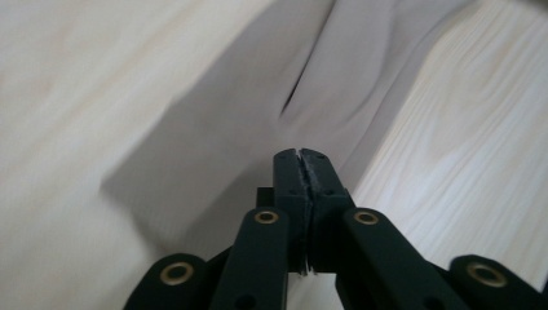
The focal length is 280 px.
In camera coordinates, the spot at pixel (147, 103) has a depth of 13.9 cm.
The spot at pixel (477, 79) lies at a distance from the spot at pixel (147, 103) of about 18.1 cm.
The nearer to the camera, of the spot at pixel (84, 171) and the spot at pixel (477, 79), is the spot at pixel (84, 171).
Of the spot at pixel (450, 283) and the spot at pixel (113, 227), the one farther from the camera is the spot at pixel (113, 227).
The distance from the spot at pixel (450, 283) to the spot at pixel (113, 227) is 12.5 cm.
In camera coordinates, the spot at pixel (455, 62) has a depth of 16.2 cm.
